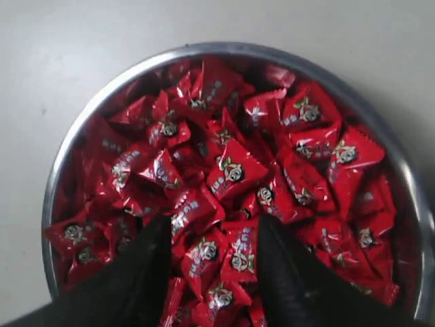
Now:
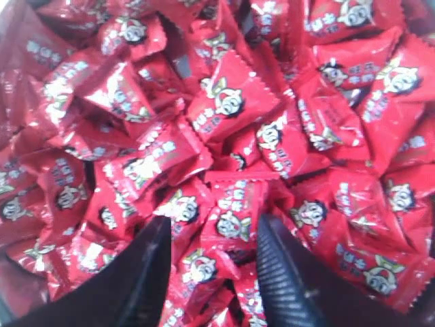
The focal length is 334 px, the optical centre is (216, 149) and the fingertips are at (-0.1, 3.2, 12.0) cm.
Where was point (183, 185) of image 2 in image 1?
[206, 233]
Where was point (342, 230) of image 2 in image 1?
[328, 265]
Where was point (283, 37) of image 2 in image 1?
[269, 128]
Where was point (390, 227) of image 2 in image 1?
[360, 260]
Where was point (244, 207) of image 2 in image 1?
[249, 246]
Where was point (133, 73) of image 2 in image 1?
[169, 156]
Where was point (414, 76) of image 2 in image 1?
[353, 152]
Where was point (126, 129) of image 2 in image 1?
[165, 194]
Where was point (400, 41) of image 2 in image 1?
[343, 129]
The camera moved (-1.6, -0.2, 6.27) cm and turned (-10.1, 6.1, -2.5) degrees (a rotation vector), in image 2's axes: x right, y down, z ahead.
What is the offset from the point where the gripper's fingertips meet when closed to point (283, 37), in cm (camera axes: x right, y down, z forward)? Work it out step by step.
In image 1: (269, 128)
Lens distortion: small
Corrected for the turn = (269, 128) rotated by (10.1, -6.1, 2.5) degrees = (236, 70)
Shift in x = 236 - 283 = -47 px
Pixels from centre = 236 - 216 = 20 px
Depth = (focal length × move right - pixels from centre × move ahead) / shift = (334 × (-1.6) - 20 × 6.27) / (-47) = (-534.4 - 125.4) / (-47) = -659.8 / (-47) = 14.0 cm
Right of the camera = (x - centre x) × depth / focal length = (283 - 216) × 14.0 / 334 = 2.8 cm
Down from the camera = (y - centre y) × depth / focal length = (37 - 149) × 14.0 / 334 = -4.7 cm
From the fingertips = (right, down, depth) - fingertips = (2.8, -4.7, 14.0) - (-0.1, 3.2, 12.0) = (2.9, -7.9, 2.0) cm
Between the fingers? no
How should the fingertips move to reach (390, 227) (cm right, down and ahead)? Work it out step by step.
In image 1: (360, 260)
Lens distortion: small
Corrected for the turn = (360, 260) rotated by (10.1, -6.1, 2.5) degrees = (311, 200)
Shift in x = 311 - 390 = -79 px
Pixels from centre = 311 - 216 = 95 px
Depth = (focal length × move right - pixels from centre × move ahead) / shift = (334 × (-1.6) - 95 × 6.27) / (-79) = (-534.4 - 595.65) / (-79) = -1130.05 / (-79) = 14.3 cm
Right of the camera = (x - centre x) × depth / focal length = (390 - 216) × 14.3 / 334 = 7.4 cm
Down from the camera = (y - centre y) × depth / focal length = (227 - 149) × 14.3 / 334 = 3.3 cm
From the fingertips = (right, down, depth) - fingertips = (7.4, 3.3, 14.3) - (-0.1, 3.2, 12.0) = (7.5, 0.1, 2.3) cm
Between the fingers? no
